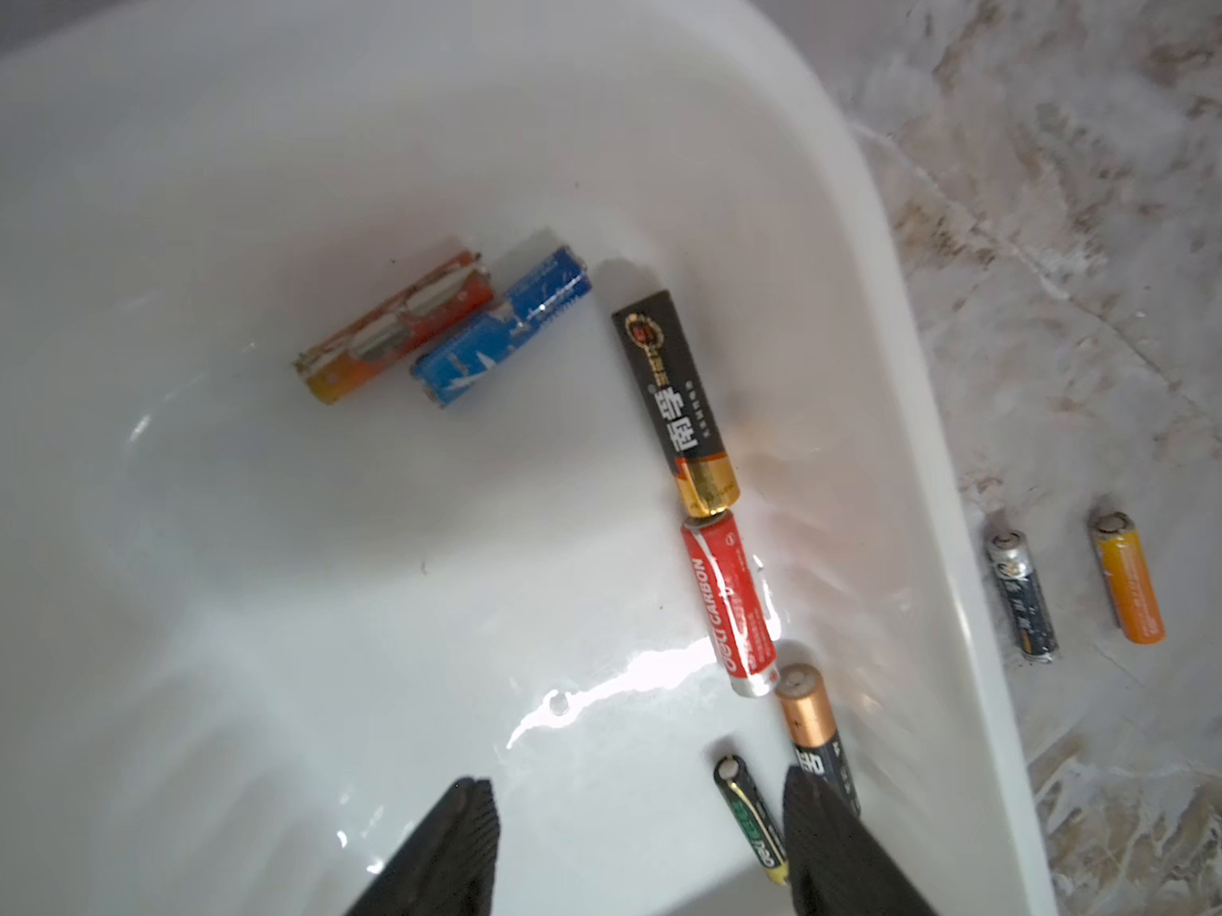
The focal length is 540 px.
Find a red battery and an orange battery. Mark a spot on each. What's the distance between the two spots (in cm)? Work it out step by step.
Red battery: at (717, 553), depth ≈ 13.8 cm
Orange battery: at (1116, 536), depth ≈ 16.3 cm
Offset in the image plane ≈ 12.5 cm
Depth offset = 16.3 - 13.8 = 2.5 cm
Total distance = √(offset in the image plane² + depth offset²) = √(12.5² + 2.5²) = 12.7 cm
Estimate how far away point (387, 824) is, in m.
0.149
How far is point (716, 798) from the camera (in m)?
0.166
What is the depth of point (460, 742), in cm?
14.7
